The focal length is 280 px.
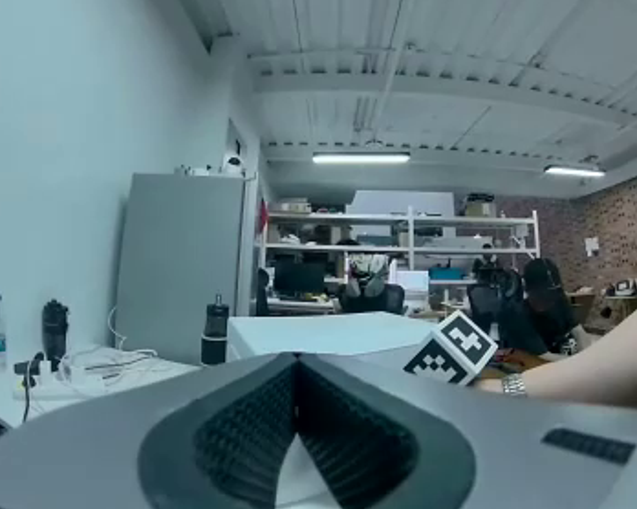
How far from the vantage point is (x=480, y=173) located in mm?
3953

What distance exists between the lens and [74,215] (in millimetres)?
789

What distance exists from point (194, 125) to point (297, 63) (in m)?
1.16

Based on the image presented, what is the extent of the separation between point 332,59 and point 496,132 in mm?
2466

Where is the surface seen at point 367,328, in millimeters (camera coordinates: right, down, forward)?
(109, 167, 619)

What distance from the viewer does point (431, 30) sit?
164.4 cm

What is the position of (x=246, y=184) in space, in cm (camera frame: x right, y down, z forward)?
(-29.0, -28.2, 105.8)

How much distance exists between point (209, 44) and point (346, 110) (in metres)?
1.67

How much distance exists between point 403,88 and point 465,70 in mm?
620

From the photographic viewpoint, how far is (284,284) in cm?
336.8

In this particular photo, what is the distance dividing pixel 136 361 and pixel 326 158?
2.92 metres

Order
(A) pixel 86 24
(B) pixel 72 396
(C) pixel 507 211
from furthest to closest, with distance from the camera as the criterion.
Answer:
(C) pixel 507 211 > (A) pixel 86 24 > (B) pixel 72 396

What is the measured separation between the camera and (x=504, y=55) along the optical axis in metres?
1.78

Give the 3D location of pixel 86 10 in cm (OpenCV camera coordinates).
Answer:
(-87.2, -91.1, 58.7)

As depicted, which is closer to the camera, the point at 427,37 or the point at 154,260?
the point at 154,260

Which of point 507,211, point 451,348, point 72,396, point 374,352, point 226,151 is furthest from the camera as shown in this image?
point 507,211

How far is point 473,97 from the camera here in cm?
218.0

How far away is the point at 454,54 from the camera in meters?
1.86

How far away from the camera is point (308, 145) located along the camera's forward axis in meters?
3.79

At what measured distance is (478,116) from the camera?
2.79 metres

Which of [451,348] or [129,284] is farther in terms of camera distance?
[129,284]

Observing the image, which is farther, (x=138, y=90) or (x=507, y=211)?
(x=507, y=211)

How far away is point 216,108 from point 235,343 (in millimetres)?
1721
